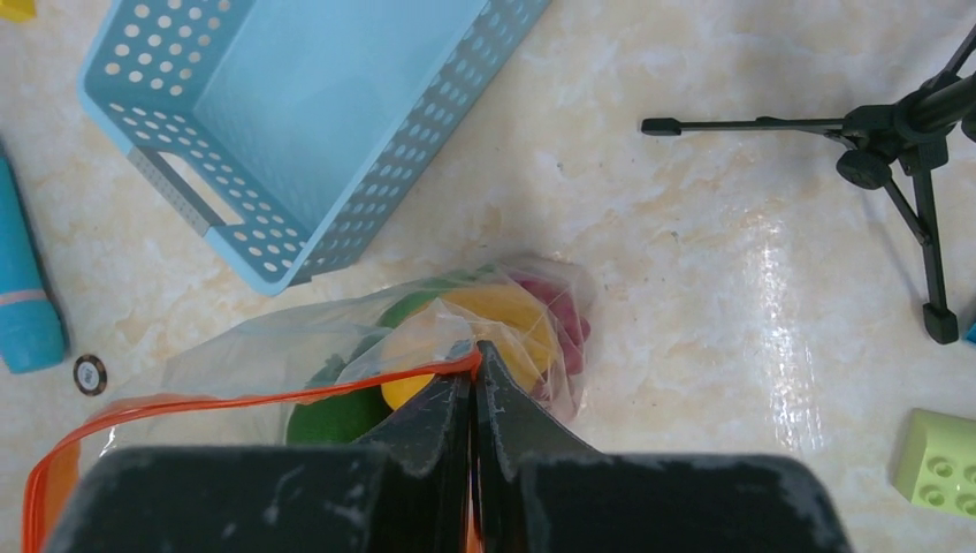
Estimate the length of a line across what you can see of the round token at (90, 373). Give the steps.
Real span ≈ 3.9 cm
Endpoints: (90, 355), (90, 395)
Span in pixels = 395 - 355 = 40 px
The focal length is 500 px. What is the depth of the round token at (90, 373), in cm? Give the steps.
Distance from the camera = focal length × real span / span in pixels = 500 × 3.9 / 40 = 48.8 cm
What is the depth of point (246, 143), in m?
0.388
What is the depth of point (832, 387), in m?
0.288
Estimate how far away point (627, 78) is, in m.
0.306
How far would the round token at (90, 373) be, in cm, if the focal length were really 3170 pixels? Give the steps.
Distance from the camera = focal length × real span / span in pixels = 3170 × 3.9 / 40 = 309.1 cm
